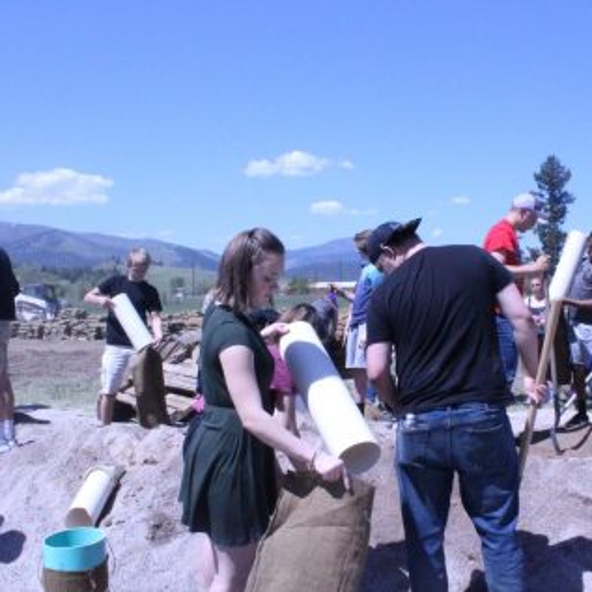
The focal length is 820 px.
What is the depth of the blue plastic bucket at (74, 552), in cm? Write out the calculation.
Edges: (42, 549), (107, 549)
Real size ≈ 29.6 cm
Size in the image = 107 - 42 = 65 px
Depth = focal length * real size / size in the image = 820 * 29.6 / 65 = 373.4 cm
